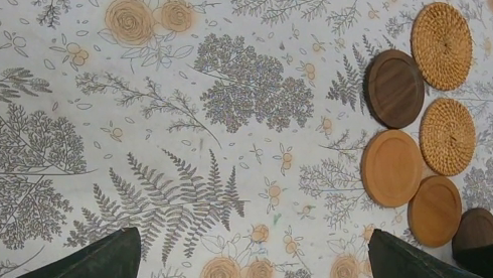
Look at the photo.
- To move the orange-brown coaster located at x=435, y=206 toward the middle of the image, do I slide it right or left? Answer in JSON.
- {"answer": "left"}
- If someone accidentally deleted half the image and the wood coaster located at x=392, y=162 vanished, which half went, left or right? Answer in JSON.
- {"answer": "right"}
